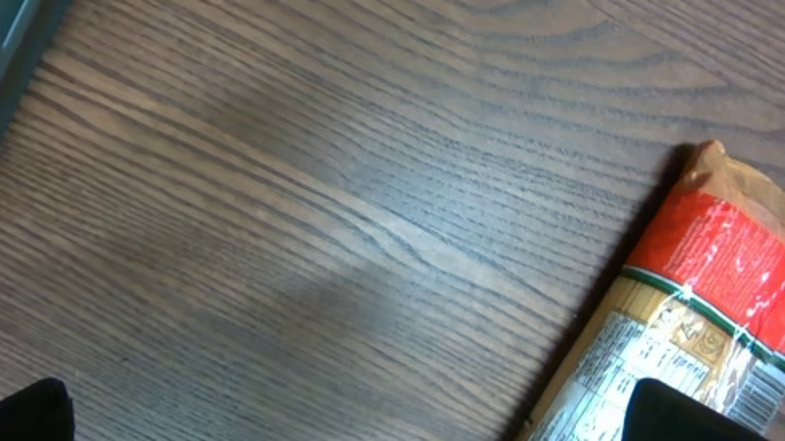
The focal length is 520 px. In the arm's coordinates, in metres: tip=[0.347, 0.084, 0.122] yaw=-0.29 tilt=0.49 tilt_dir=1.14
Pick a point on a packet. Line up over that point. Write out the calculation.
Packet: pixel (726, 300)
Going straight down, the gripper lands at: (314, 309)
Gap right in the image ≈ 0.160 m
Gap up in the image ≈ 0.008 m
Image right, in the arm's axes = (cos(yaw), sin(yaw)) = (cos(-0.29), sin(-0.29)) = (0.958, -0.286)
Image up, in the arm's axes = (-sin(yaw), cos(yaw)) = (0.286, 0.958)
Move = gap right × image right + gap up × image up = 0.160 × (0.958, -0.286) + 0.008 × (0.286, 0.958) = (0.156, -0.038) m
New position = tip + move = (0.347, 0.084) + (0.156, -0.038) = (0.503, 0.046) m
Length of the move = √(0.156² + (-0.038)²) = 0.161 m
Lined up to begin with (within 0.02 m)? 0.161 ≥ 0.02, so no
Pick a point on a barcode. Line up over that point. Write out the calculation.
Barcode: pixel (764, 385)
Going straight down, the gripper lands at: (314, 309)
Gap right in the image ≈ 0.180 m
Gap up in the image ≈ -0.027 m
Image right, in the arm's axes = (cos(yaw), sin(yaw)) = (cos(-0.29), sin(-0.29)) = (0.958, -0.286)
Image up, in the arm's axes = (-sin(yaw), cos(yaw)) = (0.286, 0.958)
Move = gap right × image right + gap up × image up = 0.180 × (0.958, -0.286) + (-0.027) × (0.286, 0.958) = (0.165, -0.077) m
New position = tip + move = (0.347, 0.084) + (0.165, -0.077) = (0.512, 0.007) m
Length of the move = √(0.165² + (-0.077)²) = 0.182 m
Lined up to begin with (within 0.02 m)? 0.182 ≥ 0.02, so no
